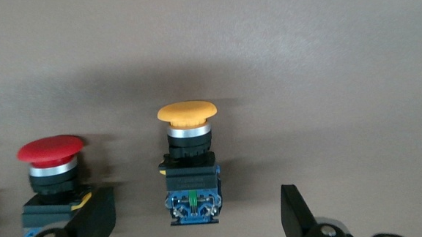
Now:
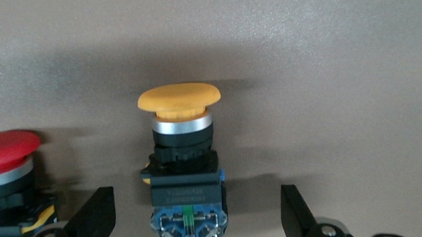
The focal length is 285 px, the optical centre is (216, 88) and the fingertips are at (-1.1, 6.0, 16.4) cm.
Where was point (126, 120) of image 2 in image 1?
[147, 127]
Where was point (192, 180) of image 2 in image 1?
[196, 171]
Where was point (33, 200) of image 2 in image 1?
[77, 188]
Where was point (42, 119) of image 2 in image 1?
[83, 127]
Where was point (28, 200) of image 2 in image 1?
[75, 187]
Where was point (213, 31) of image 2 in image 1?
[214, 55]
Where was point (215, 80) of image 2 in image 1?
[213, 98]
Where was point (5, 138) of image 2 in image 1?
[55, 141]
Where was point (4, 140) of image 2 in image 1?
[54, 143]
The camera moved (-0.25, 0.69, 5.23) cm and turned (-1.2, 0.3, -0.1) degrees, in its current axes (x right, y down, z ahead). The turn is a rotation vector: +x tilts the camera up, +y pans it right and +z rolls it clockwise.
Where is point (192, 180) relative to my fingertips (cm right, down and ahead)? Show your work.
In image 1: (196, 171)
Lens distortion: small
Corrected for the turn = (196, 171) rotated by (1.2, -0.3, 0.1) degrees = (194, 165)
Parallax in y = 165 - 180 = -15 px
Pixels from centre = 165 - 88 = 77 px
Depth = (focal length * move down - pixels from centre * move ahead) / parallax = (285 * 0.69 - 77 * 5.23) / (-15) = (196.65 - 402.71) / (-15) = -206.06 / (-15) = 13.7 cm
Right of the camera = (x - centre x) * depth / focal length = (192 - 216) * 13.7 / 285 = -1.2 cm
Down from the camera = (y - centre y) * depth / focal length = (180 - 88) * 13.7 / 285 = 4.4 cm
Offset = (right, down, depth) - fingertips = (-1.2, 4.4, 13.7) - (-1.1, 6.0, 16.4) = (-0.1, -1.6, -2.7) cm
Between the fingers? no
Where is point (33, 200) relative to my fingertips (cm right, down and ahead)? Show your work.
In image 1: (77, 188)
Lens distortion: small
Corrected for the turn = (77, 188) rotated by (1.2, -0.3, 0.1) degrees = (76, 181)
Parallax in x = 76 - 33 = 43 px
Pixels from centre = 76 - 216 = -140 px
Depth = (focal length * move right - pixels from centre * move ahead) / parallax = (285 * (-0.25) - (-140) * 5.23) / 43 = (-71.25 - (-732.2)) / 43 = 660.95 / 43 = 15.4 cm
Right of the camera ~ -10.0 cm
Down from the camera ~ 6.2 cm
Offset = (right, down, depth) - fingertips = (-10.0, 6.2, 15.4) - (-1.1, 6.0, 16.4) = (-8.9, 0.2, -1.0) cm
Between the fingers? no
